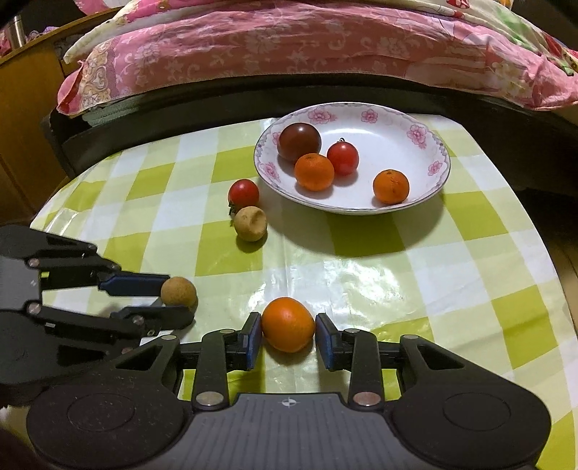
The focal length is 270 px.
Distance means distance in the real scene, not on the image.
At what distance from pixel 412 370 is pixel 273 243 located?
0.533 feet

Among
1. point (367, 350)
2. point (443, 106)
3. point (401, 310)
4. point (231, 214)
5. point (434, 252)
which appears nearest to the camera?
point (367, 350)

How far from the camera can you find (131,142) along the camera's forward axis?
34.3cm

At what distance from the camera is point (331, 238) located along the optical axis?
0.21m

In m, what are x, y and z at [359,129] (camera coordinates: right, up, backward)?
(0.079, 0.146, -0.280)

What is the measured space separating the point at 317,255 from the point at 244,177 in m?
0.12

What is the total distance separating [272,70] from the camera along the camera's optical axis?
28.4 cm

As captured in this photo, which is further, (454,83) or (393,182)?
(454,83)

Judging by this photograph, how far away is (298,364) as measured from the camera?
0.16 m

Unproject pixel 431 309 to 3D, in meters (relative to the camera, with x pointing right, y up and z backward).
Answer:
(0.098, -0.038, -0.165)

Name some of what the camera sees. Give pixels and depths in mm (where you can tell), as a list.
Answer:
- wooden cabinet [25,119]
- orange [288,324]: 135 mm

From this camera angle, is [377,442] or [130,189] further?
[130,189]

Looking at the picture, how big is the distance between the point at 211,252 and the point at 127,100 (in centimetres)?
31.8

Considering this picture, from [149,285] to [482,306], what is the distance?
24.4 cm

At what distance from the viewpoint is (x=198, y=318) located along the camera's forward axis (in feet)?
0.60

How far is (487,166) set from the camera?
0.24 metres

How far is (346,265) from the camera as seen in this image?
195mm

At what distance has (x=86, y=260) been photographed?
0.14 meters
